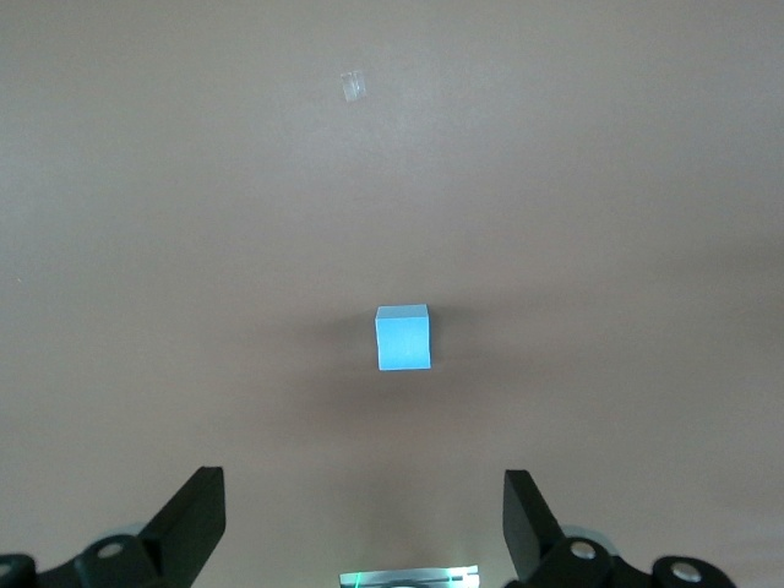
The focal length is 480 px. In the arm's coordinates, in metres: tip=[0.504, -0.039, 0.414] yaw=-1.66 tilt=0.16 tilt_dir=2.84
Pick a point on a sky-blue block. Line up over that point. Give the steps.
Sky-blue block: at (401, 325)
Going straight down, the gripper lands at: (398, 267)
Gap right in the image ≈ 0.004 m
Gap up in the image ≈ -0.054 m
Image right, in the arm's axes = (cos(yaw), sin(yaw)) = (cos(-1.66), sin(-1.66)) = (-0.089, -0.996)
Image up, in the arm's axes = (-sin(yaw), cos(yaw)) = (0.996, -0.089)
Move = gap right × image right + gap up × image up = 0.004 × (-0.089, -0.996) + (-0.054) × (0.996, -0.089) = (-0.054, 0.001) m
Goal = tip + move = (0.504, -0.039) + (-0.054, 0.001) = (0.450, -0.038) m
Distance to move = √((-0.054)² + 0.001²) = 0.054 m
Lined up to begin with (within 0.02 m)? 0.054 ≥ 0.02, so no
